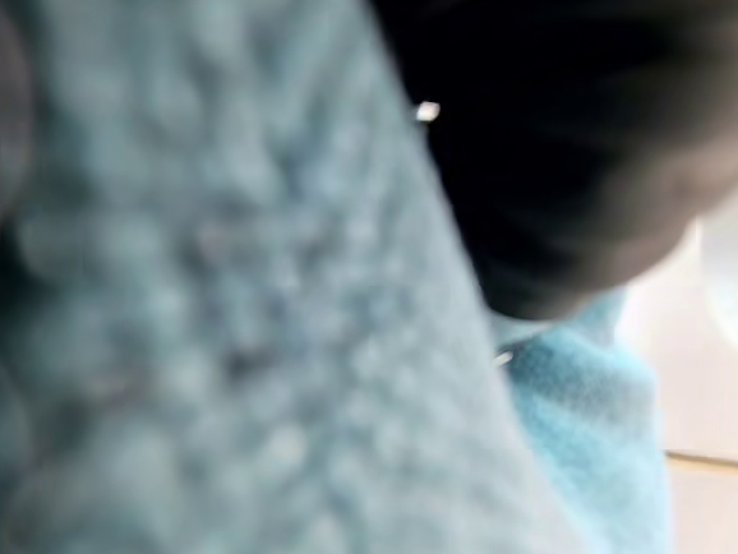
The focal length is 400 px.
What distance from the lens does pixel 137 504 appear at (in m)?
0.064

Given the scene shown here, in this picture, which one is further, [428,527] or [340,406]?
[340,406]

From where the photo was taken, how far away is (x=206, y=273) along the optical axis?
0.247 feet

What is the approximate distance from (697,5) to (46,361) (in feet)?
0.323

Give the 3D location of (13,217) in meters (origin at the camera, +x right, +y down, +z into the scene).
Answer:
(-0.054, -0.009, 0.062)

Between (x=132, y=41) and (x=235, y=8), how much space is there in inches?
0.74

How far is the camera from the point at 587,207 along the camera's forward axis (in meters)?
0.058

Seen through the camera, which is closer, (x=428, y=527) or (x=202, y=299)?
(x=428, y=527)

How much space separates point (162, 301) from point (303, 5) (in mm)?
62

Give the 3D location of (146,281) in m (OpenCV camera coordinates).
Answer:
(-0.039, 0.001, 0.071)

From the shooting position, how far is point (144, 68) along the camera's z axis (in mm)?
68

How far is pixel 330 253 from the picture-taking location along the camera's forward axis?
3.35 inches

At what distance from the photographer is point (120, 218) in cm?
6.9

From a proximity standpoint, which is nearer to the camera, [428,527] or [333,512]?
[428,527]

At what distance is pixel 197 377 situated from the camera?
73mm

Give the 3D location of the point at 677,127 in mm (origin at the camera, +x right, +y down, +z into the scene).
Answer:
(39, -19, 50)

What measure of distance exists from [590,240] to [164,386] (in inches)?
2.96

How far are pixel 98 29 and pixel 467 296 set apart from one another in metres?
0.071

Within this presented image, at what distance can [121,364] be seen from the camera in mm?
68

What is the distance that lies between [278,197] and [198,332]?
0.030 metres

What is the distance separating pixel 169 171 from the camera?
72 mm
